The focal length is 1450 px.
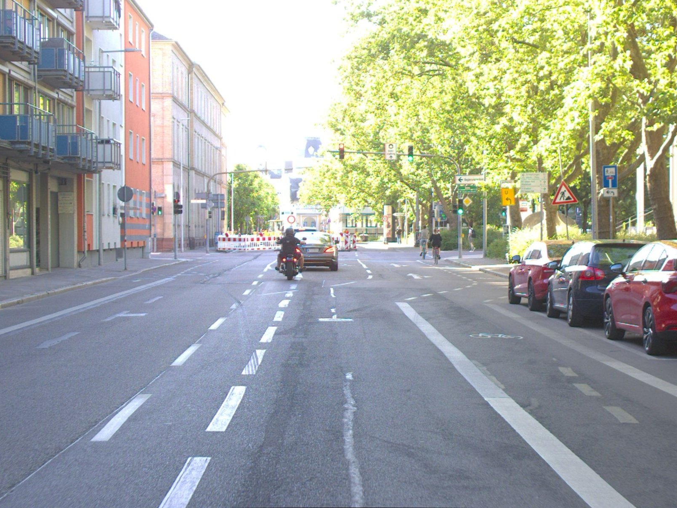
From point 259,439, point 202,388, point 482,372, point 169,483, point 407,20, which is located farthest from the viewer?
point 407,20

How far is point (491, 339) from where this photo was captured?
2135 cm

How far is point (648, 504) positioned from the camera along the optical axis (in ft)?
27.3

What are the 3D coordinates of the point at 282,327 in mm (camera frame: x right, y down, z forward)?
(-896, 1161, 23076)

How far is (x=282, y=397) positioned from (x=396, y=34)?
4999 centimetres

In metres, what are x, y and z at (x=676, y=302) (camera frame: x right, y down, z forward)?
(4.26, 0.61, 18.24)

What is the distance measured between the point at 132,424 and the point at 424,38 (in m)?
47.9

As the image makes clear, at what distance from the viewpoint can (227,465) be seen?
951cm

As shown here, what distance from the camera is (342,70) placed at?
62.3m

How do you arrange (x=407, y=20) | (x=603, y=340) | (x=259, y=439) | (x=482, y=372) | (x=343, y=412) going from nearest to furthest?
1. (x=259, y=439)
2. (x=343, y=412)
3. (x=482, y=372)
4. (x=603, y=340)
5. (x=407, y=20)

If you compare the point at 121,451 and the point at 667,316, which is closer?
the point at 121,451

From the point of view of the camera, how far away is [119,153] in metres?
55.4

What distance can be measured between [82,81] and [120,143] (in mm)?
8519

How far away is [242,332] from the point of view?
22.1m

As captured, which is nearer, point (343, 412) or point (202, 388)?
point (343, 412)

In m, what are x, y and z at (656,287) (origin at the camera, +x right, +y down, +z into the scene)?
(4.21, 0.44, 19.21)

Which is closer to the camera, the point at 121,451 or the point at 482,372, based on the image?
the point at 121,451

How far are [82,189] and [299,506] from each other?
4727 centimetres

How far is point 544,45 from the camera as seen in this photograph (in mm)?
47339

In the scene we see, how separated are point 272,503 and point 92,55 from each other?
4820 centimetres

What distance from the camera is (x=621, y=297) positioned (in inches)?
857

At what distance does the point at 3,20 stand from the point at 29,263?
8531 millimetres

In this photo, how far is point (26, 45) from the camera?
39034 mm
